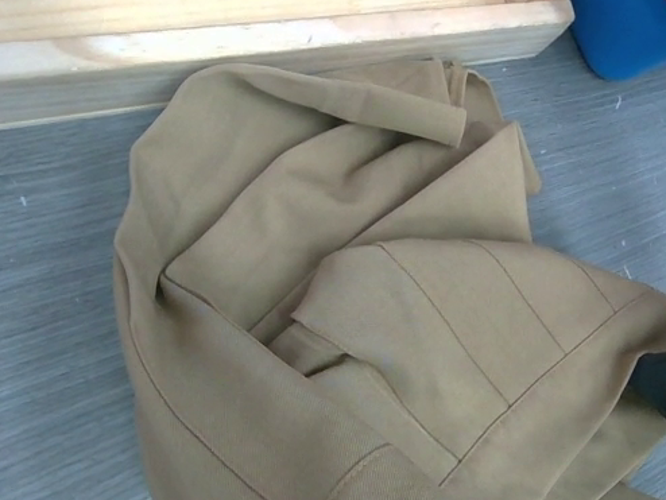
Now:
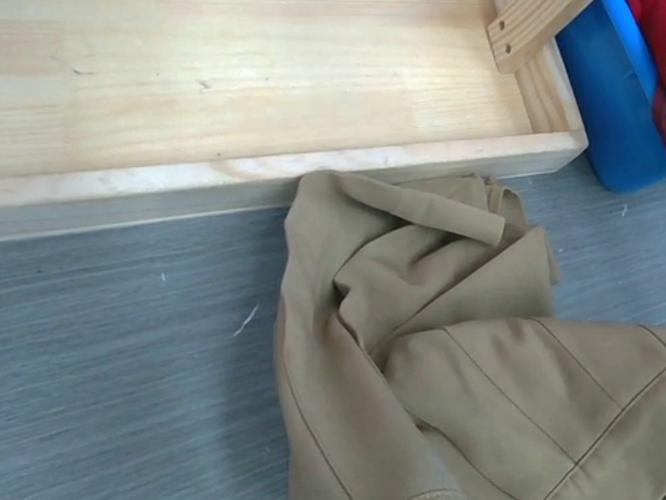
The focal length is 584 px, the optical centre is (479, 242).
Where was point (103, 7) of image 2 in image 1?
out of view
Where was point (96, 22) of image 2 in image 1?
out of view
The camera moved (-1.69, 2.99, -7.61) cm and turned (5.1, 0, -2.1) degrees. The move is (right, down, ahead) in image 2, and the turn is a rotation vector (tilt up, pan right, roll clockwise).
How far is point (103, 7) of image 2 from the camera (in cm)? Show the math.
Same point in image 1: out of view, so can't triangulate
Estimated depth ≈ 31.2 cm
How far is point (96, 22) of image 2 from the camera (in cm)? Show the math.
Same point in image 1: out of view, so can't triangulate
Estimated depth ≈ 31.2 cm
